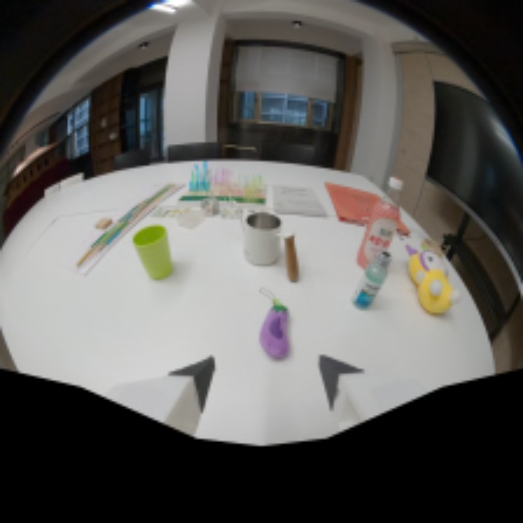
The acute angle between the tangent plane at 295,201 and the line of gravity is 89°.
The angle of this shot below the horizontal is 40°.
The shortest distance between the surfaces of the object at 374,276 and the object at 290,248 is 4.3 inches.
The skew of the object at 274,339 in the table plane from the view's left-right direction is 89°.
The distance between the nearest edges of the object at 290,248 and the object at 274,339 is 3.3 inches.
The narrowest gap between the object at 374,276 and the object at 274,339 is 5.2 inches.
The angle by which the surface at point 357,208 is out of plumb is 90°.
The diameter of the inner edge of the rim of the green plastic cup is 2.6 inches.
